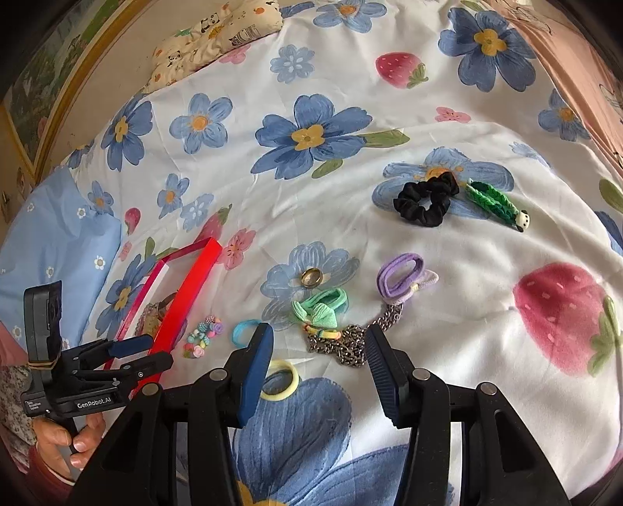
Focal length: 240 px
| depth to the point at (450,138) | 31.1 cm. |
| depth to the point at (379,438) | 11.4 cm. |
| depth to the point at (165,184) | 58.1 cm. |
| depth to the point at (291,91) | 45.2 cm. |
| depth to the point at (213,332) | 24.9 cm. |
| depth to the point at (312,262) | 25.8 cm. |
